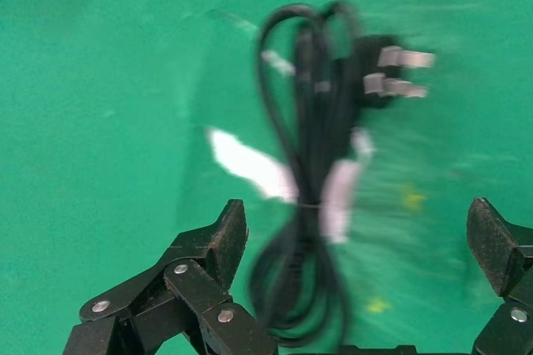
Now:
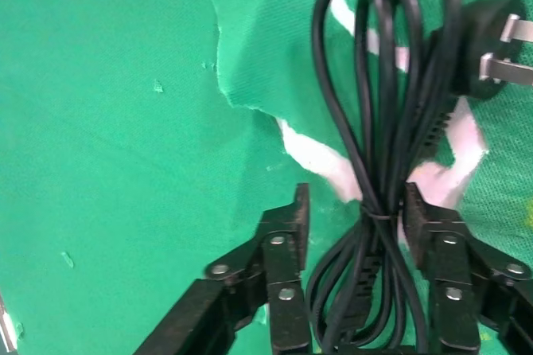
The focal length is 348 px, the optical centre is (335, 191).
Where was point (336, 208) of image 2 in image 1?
[260, 205]
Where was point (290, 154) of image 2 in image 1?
[222, 162]
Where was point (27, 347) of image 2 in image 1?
out of view
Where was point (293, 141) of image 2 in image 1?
[228, 151]
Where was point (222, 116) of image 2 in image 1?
[164, 131]
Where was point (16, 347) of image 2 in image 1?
out of view
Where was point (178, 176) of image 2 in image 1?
[122, 186]
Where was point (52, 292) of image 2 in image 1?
out of view
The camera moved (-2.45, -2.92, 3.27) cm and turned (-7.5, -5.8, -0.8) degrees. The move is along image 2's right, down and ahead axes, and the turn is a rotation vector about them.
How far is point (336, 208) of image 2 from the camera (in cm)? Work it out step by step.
In image 1: (260, 205)
Lens distortion: small
Corrected for the turn = (260, 205) rotated by (7.5, 5.8, 0.8) degrees = (296, 159)
Parallax in y = 159 - 208 = -49 px
Pixels from centre = 159 - 191 = -32 px
Depth = (focal length · move down - pixels from centre · move ahead) / parallax = (348 · (-2.92) - (-32) · 3.27) / (-49) = (-1016.16 - (-104.64)) / (-49) = -911.52 / (-49) = 18.6 cm
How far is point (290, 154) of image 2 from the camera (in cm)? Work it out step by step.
In image 1: (222, 162)
Lens distortion: small
Corrected for the turn = (222, 162) rotated by (7.5, 5.8, 0.8) degrees = (259, 115)
Parallax in y = 115 - 154 = -39 px
Pixels from centre = 115 - 191 = -76 px
Depth = (focal length · move down - pixels from centre · move ahead) / parallax = (348 · (-2.92) - (-76) · 3.27) / (-39) = (-1016.16 - (-248.52)) / (-39) = -767.64 / (-39) = 19.7 cm
